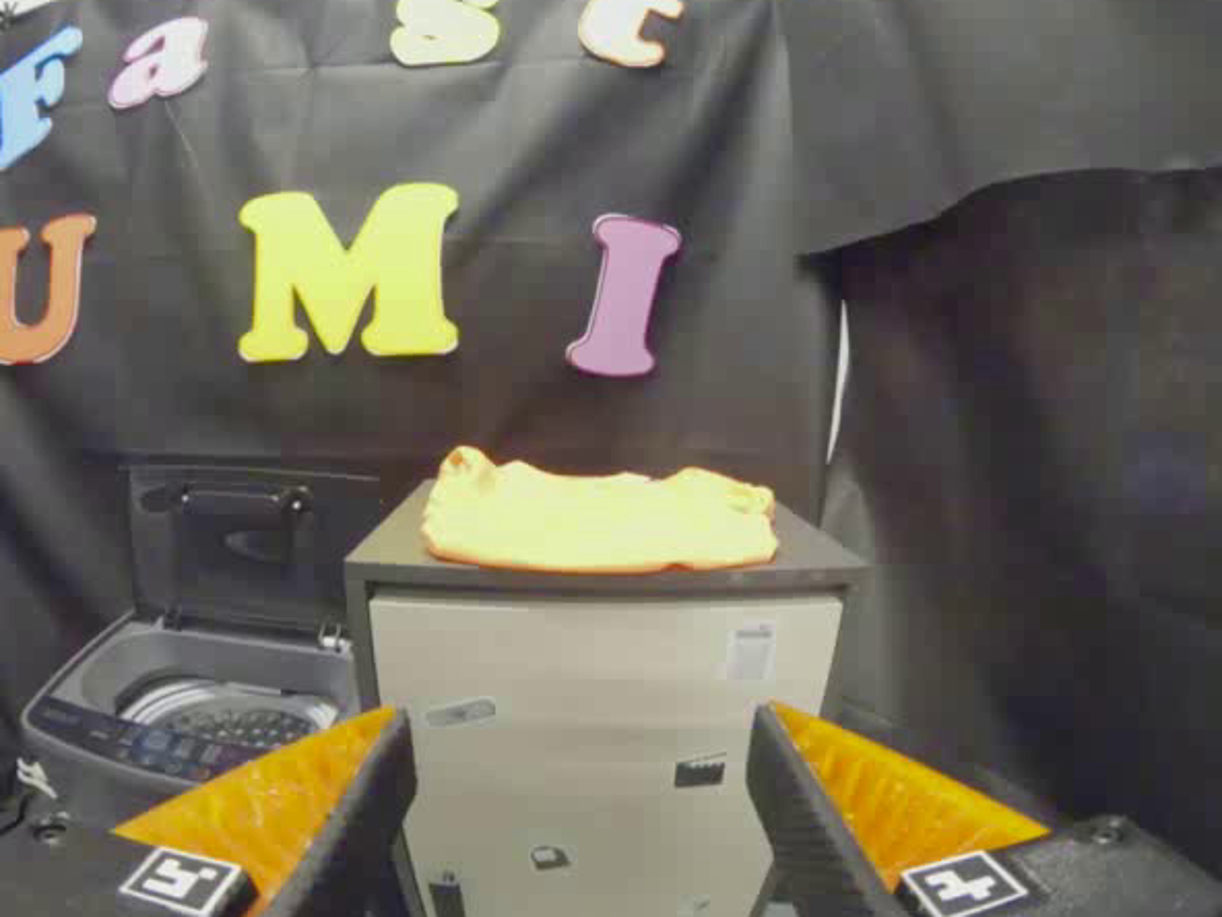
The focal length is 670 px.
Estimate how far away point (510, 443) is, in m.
1.065
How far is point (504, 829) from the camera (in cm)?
48.6
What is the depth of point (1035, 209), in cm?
60.4
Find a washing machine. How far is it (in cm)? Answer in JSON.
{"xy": [215, 678], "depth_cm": 69.1}
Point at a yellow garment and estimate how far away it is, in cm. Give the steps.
Pixel: (508, 517)
Endpoints: (427, 501), (774, 535)
Size in pixels = sqrt((774 - 427)^2 + (535 - 501)^2) = 349 px
Actual size: about 27.4 cm
Distance = focal length * actual size / size in pixels = 670 * 27.4 / 349 = 52.6 cm
